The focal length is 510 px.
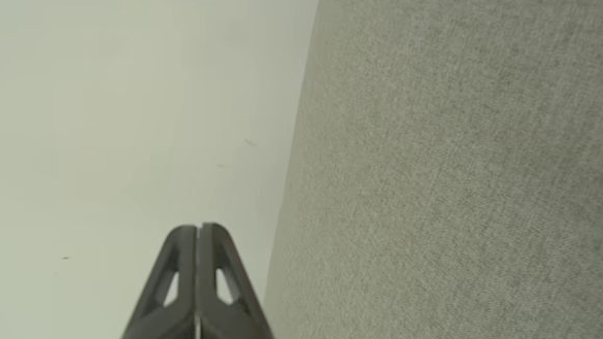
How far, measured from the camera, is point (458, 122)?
0.773 feet

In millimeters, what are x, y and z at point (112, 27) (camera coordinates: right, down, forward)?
(-186, -141, 487)

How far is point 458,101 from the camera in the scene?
238 mm

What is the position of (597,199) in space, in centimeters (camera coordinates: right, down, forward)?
(9.0, 1.0, 16.9)

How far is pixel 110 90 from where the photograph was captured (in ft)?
1.641

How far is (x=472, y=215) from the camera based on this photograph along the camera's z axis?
0.719 ft

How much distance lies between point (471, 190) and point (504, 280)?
0.133ft

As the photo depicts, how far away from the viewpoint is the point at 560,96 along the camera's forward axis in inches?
7.38

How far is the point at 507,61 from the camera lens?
0.213 metres

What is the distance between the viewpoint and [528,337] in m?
0.186

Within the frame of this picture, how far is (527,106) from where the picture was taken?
0.200 m

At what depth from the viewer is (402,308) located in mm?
258

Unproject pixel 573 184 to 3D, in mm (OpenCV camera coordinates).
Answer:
(87, 6, 178)
